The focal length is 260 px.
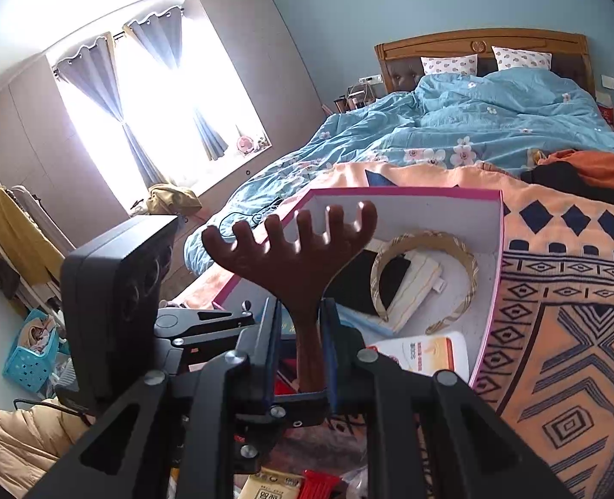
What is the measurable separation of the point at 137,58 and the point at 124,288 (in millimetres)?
2683

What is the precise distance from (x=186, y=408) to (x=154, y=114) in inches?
99.97

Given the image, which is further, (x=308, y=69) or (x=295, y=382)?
(x=308, y=69)

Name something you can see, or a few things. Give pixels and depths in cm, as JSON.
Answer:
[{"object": "comb", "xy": [296, 266], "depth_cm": 11.3}]

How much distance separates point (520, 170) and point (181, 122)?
98.06 inches

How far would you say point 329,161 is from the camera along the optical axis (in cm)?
108.8

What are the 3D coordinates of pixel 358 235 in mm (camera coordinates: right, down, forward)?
(22, -6, 112)

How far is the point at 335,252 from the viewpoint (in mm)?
113

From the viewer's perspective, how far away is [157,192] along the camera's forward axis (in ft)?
6.228

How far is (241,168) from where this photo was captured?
90.10 inches

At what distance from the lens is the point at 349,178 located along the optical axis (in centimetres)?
62.7

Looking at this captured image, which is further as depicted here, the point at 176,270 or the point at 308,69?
the point at 308,69

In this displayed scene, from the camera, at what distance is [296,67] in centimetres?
229.3

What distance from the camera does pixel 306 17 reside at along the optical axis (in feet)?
6.065

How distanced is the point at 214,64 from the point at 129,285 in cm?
271.4

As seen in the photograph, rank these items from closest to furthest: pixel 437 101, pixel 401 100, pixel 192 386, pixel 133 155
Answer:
pixel 192 386
pixel 437 101
pixel 401 100
pixel 133 155

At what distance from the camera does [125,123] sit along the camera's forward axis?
5.472ft

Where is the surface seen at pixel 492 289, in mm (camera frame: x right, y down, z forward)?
(227, 51, 263)
